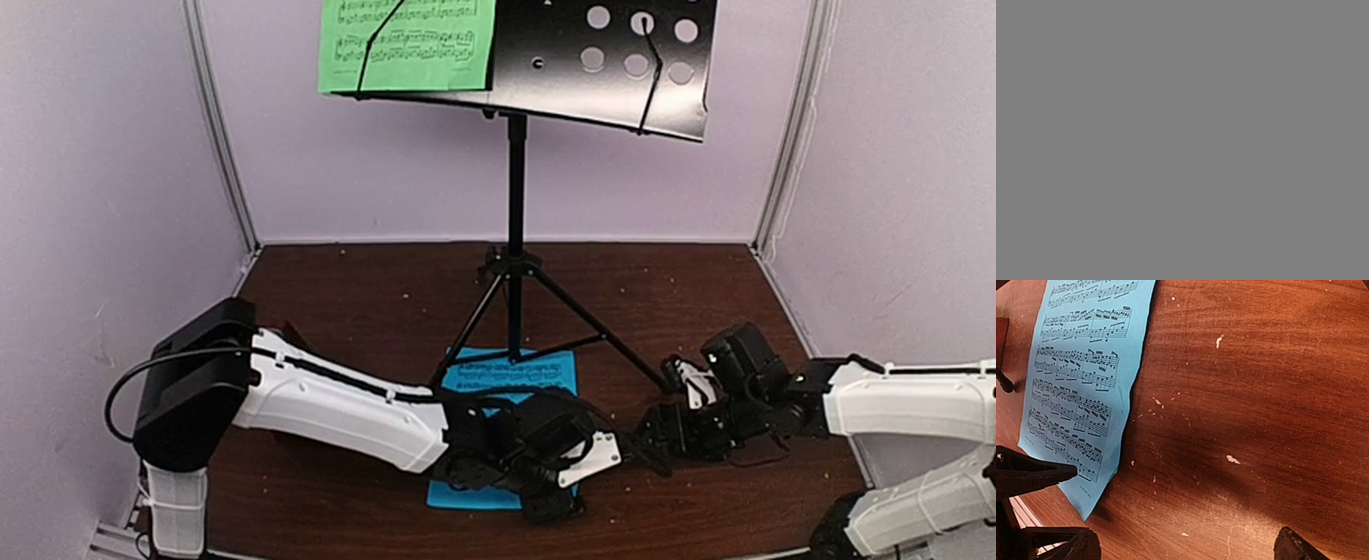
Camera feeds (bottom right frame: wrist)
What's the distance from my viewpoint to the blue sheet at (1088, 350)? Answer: About 0.195 m
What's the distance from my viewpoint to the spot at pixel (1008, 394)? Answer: About 0.317 m
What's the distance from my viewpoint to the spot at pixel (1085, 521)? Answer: About 0.209 m
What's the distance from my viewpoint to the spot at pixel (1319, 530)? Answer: About 0.104 m
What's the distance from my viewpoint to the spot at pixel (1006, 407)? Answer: About 0.323 m
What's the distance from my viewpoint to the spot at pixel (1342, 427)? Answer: About 0.100 m
